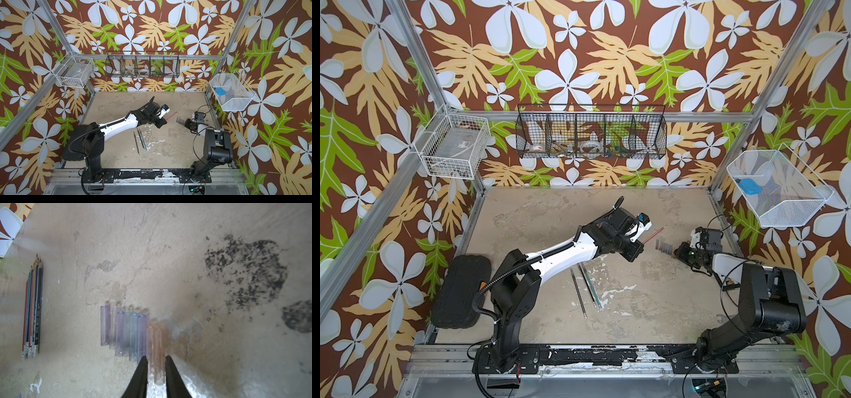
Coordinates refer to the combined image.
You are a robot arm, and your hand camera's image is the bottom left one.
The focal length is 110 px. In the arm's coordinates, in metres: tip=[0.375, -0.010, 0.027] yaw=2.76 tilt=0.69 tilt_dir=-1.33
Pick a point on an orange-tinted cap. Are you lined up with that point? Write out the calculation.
Orange-tinted cap: pixel (158, 354)
Where the gripper would land, going straight down: (162, 356)
Gap right in the image: about -0.004 m
Gap up in the image: about 0.001 m
Image right, in the arm's axes = (cos(yaw), sin(yaw)) = (cos(2.76), sin(2.76)) = (-0.928, 0.372)
Image up, in the arm's axes = (-sin(yaw), cos(yaw)) = (-0.372, -0.928)
Move = gap right * image right + gap up * image up = -0.004 * (-0.928, 0.372) + 0.001 * (-0.372, -0.928) = (0.003, -0.002) m
Target = tip + move = (0.375, -0.010) + (0.003, -0.002) = (0.378, -0.012) m
Distance to move = sqrt(0.003^2 + (-0.002)^2) = 0.004 m
Lined up (within 0.02 m)? 0.004 < 0.02, so yes
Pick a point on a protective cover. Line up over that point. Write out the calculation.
Protective cover: pixel (124, 333)
Where the gripper would land, going straight down: (162, 356)
Gap right in the image: about -0.047 m
Gap up in the image: about 0.017 m
Image right, in the arm's axes = (cos(yaw), sin(yaw)) = (cos(2.76), sin(2.76)) = (-0.928, 0.372)
Image up, in the arm's axes = (-sin(yaw), cos(yaw)) = (-0.372, -0.928)
Move = gap right * image right + gap up * image up = -0.047 * (-0.928, 0.372) + 0.017 * (-0.372, -0.928) = (0.037, -0.033) m
Target = tip + move = (0.375, -0.010) + (0.037, -0.033) = (0.412, -0.043) m
Distance to move = sqrt(0.037^2 + (-0.033)^2) = 0.050 m
Lined up already (within 0.02 m)? 0.050 >= 0.02, so no
